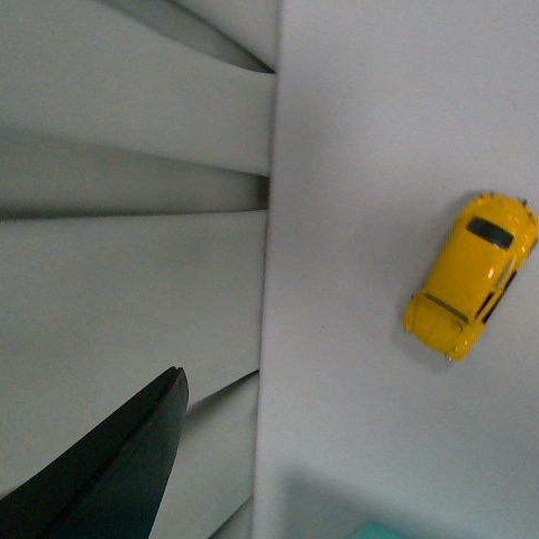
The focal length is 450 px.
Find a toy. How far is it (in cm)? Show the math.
Pixel: (491, 241)
Endpoints: (426, 344), (516, 199)
Size in the image = sqrt((516 - 426)**2 + (344 - 199)**2) = 171 px
True size ~ 10.2 cm
Distance from the camera = focal length * true size / size in the image = 450 * 10.2 / 171 = 26.8 cm
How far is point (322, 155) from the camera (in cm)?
33.1
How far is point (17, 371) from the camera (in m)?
0.188
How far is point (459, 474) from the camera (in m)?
0.309
